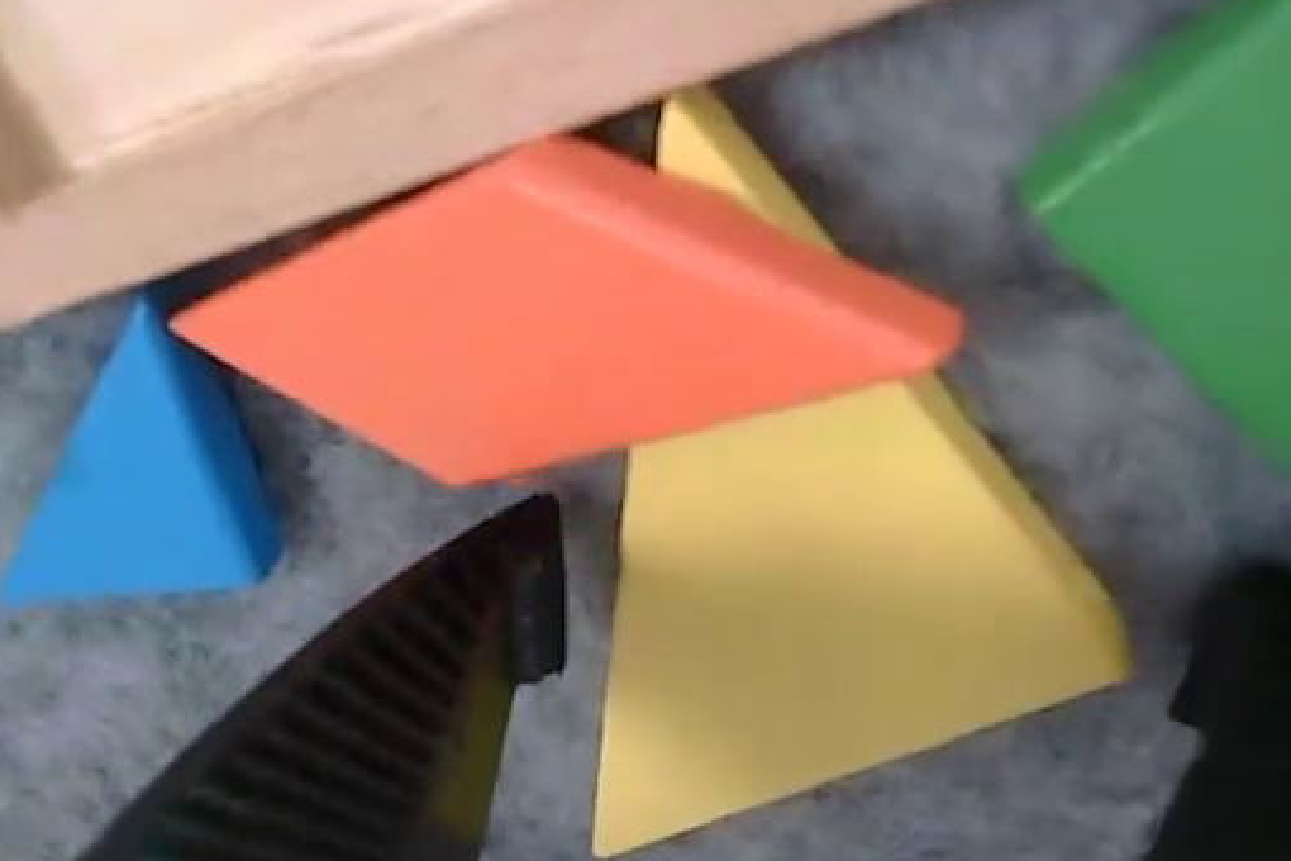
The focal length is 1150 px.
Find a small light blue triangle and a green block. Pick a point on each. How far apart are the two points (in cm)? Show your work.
Small light blue triangle: pixel (135, 482), depth: about 12.1 cm
Green block: pixel (1289, 231), depth: about 8.9 cm
Difference in the image plane: about 10.5 cm
Depth difference = 12.1 - 8.9 = 3.2 cm
Distance = sqrt(difference in the image plane^2 + depth difference^2) = sqrt(10.5^2 + 3.2^2) = 11.0 cm
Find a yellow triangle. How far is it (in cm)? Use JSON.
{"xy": [836, 636], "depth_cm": 11.6}
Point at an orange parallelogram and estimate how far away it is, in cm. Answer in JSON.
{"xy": [553, 317], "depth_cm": 9.9}
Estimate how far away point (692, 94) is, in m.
0.09
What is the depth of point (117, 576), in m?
0.13
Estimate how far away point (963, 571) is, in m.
0.11
